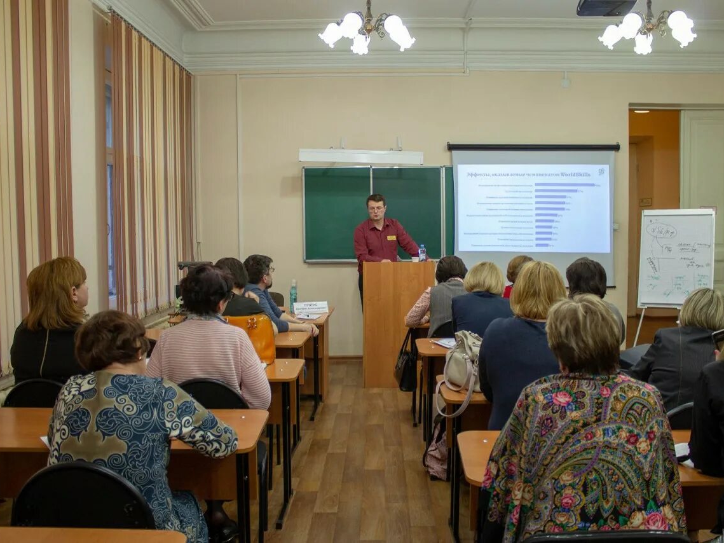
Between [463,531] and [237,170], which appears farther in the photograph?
[237,170]

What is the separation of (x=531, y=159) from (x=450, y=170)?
883mm

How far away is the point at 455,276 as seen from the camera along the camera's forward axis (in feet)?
14.7

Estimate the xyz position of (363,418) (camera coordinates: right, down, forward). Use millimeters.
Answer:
(15, 1104, 4743)

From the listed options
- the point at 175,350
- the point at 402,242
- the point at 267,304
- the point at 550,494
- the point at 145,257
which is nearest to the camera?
the point at 550,494

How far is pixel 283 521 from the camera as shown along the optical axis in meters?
3.10

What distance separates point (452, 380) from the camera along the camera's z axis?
2.85 m

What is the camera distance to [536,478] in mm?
1594

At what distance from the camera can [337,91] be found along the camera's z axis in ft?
22.4

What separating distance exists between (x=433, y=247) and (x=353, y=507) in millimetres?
3948

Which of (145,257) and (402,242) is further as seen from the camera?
(402,242)

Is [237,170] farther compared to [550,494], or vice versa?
[237,170]

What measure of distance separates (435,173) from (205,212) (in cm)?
254

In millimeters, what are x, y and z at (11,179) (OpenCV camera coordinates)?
(-1905, -500, 3490)

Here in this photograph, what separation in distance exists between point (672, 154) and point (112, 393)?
9.05 meters

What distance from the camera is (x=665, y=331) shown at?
8.34ft

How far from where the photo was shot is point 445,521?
3067mm

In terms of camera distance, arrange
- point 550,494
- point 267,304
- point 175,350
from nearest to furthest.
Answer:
point 550,494, point 175,350, point 267,304

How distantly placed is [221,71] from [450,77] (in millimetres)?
2458

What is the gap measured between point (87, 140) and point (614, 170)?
5225mm

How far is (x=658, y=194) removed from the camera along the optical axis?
8898 mm

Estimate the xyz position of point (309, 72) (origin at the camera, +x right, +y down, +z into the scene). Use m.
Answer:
(-0.56, -2.14, 6.80)

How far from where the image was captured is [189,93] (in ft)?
22.0
